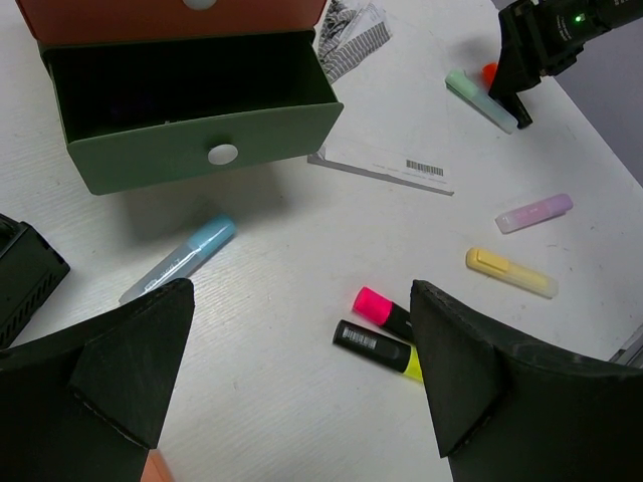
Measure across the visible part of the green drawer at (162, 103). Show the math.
Physical span ≈ 18.5 cm
Endpoints: (62, 123), (323, 73)
Span in pixels = √((323 − 62)² + (123 − 73)²) = 266 px
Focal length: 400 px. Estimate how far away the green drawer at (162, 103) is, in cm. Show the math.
Distance from the camera = focal length × physical span ÷ span in pixels = 400 × 18.5 ÷ 266 = 27.8 cm
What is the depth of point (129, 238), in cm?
35.2
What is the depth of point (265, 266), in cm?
37.9
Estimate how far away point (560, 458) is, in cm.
6.3
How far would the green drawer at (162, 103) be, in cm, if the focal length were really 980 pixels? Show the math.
Distance from the camera = focal length × physical span ÷ span in pixels = 980 × 18.5 ÷ 266 = 68.2 cm
